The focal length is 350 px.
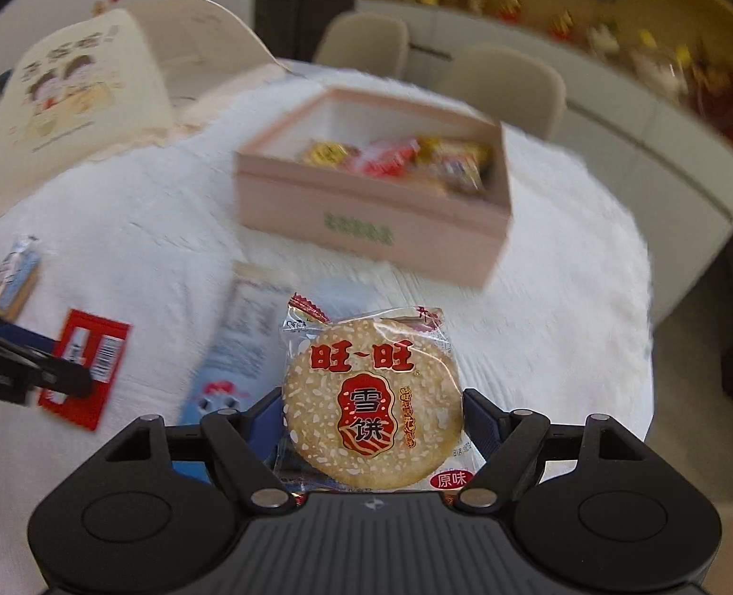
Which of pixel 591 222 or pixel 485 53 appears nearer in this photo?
pixel 591 222

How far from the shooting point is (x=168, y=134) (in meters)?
0.386

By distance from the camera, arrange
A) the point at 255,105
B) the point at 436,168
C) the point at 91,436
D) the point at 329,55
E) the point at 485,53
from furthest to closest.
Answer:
the point at 329,55 > the point at 485,53 > the point at 255,105 > the point at 436,168 > the point at 91,436

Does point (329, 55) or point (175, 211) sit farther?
point (329, 55)

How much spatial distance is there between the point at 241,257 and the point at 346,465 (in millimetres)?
193

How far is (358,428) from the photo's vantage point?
11.4 cm

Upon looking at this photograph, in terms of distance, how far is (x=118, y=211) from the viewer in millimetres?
282

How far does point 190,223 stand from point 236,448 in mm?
261

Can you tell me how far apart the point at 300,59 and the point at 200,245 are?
1.747 meters

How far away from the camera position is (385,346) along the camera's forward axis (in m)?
0.129

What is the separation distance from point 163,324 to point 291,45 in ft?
6.166

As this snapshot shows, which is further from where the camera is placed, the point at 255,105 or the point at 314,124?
the point at 255,105

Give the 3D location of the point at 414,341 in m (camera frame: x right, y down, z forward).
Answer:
(0.018, 0.016, 0.131)

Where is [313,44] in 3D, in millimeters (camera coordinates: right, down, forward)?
(-275, -1275, 1421)

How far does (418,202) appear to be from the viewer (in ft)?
0.774

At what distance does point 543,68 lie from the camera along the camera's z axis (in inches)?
29.33

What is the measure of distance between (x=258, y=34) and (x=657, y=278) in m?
2.339

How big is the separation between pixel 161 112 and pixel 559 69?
1179 mm

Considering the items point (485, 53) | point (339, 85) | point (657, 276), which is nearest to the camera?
point (339, 85)

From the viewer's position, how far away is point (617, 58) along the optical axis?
83.4cm

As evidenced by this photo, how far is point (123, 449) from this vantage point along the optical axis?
0.218ft

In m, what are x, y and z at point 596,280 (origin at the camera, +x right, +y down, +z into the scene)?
(0.222, -0.018, 0.290)

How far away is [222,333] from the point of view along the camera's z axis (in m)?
0.209
